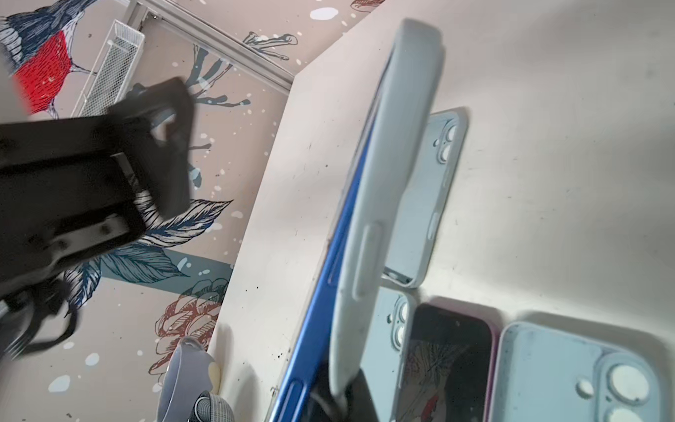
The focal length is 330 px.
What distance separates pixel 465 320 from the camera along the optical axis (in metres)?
0.23

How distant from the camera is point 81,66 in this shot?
66.9cm

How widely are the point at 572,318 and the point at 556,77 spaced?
0.500ft

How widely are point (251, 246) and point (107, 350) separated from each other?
1.185 feet

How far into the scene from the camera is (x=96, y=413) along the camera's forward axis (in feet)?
2.32

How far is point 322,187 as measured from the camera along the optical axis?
494mm

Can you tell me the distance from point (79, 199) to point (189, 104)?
0.266 feet

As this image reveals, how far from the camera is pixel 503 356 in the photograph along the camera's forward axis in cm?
20.1

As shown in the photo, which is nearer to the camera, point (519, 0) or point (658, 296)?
point (658, 296)

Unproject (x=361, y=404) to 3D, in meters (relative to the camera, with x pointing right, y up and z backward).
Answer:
(0.006, -0.042, -0.079)

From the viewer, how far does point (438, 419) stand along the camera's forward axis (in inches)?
8.87

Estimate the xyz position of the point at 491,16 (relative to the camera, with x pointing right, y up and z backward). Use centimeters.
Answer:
(14.3, 16.9, -29.9)

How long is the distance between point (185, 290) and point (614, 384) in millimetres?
788

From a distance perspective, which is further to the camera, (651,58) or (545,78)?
(545,78)

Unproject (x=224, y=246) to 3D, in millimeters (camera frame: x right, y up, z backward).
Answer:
(-274, -79, -818)

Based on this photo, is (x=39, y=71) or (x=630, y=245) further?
(x=39, y=71)

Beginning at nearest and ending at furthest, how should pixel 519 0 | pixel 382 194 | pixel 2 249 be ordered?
1. pixel 382 194
2. pixel 2 249
3. pixel 519 0

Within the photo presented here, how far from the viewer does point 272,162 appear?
74.9 cm

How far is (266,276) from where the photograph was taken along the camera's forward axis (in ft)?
1.90

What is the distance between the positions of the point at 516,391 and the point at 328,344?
0.16 meters

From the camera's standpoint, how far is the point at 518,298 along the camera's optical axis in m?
0.21

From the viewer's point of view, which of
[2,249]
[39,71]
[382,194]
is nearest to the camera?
[382,194]

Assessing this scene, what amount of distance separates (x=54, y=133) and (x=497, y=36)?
1.069 ft
